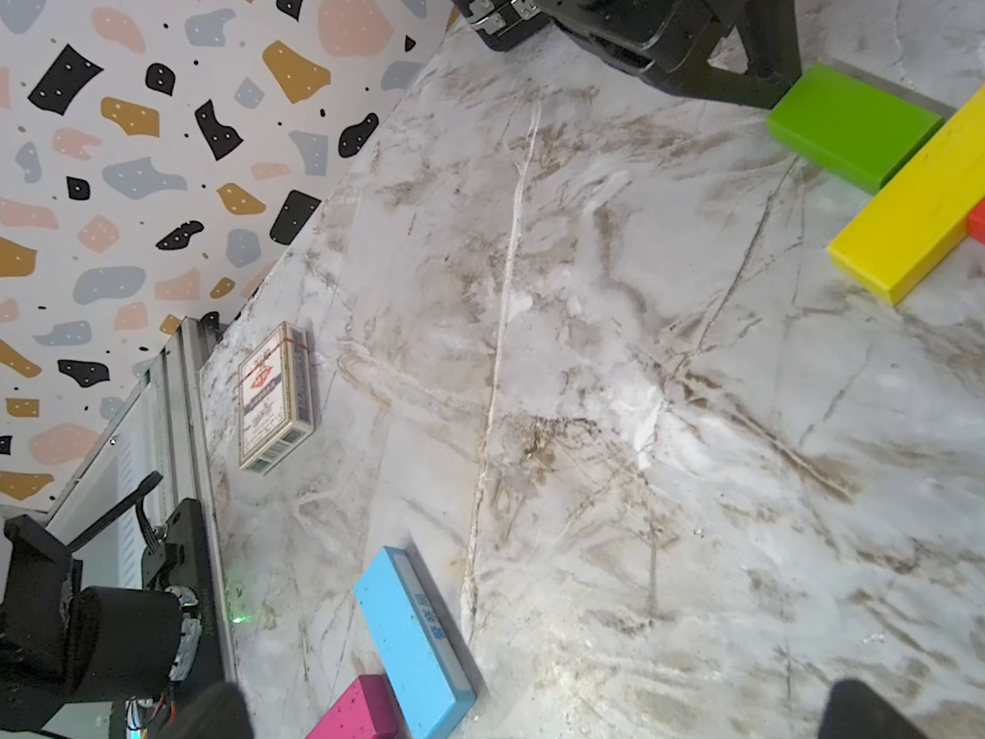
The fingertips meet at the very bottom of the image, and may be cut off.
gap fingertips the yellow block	21.3 cm
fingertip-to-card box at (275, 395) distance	36.6 cm
